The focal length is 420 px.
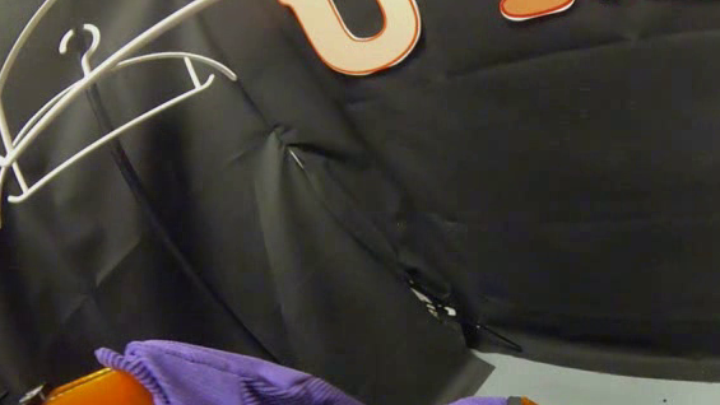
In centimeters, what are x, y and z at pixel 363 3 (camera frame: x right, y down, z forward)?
(-2.2, -42.4, 69.7)

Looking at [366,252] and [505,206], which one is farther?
[366,252]

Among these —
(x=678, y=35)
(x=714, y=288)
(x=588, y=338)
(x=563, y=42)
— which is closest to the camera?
(x=678, y=35)

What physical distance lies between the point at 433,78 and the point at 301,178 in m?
0.477

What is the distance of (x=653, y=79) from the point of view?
1.613 feet

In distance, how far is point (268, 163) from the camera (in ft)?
3.421

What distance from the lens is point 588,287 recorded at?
845mm

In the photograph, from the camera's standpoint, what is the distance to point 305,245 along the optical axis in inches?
41.93

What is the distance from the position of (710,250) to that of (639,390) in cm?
63.0

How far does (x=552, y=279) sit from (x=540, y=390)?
0.503 metres

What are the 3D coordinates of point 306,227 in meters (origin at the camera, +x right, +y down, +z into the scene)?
(-0.142, 0.070, 1.065)

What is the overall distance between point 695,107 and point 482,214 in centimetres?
52.8

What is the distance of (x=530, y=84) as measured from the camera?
628 millimetres

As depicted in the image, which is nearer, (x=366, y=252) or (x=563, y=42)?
(x=563, y=42)

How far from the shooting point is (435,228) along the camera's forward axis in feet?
3.318

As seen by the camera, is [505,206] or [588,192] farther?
[505,206]

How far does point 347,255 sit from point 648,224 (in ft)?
2.454

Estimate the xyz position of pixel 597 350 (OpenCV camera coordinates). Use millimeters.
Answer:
(679, 507, 986)

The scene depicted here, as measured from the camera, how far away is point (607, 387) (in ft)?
3.142

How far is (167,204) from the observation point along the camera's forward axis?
3.133ft

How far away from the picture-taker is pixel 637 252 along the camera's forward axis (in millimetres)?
704

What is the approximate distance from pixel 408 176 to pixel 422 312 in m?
0.494

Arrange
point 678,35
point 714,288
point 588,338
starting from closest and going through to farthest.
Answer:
point 678,35 → point 714,288 → point 588,338
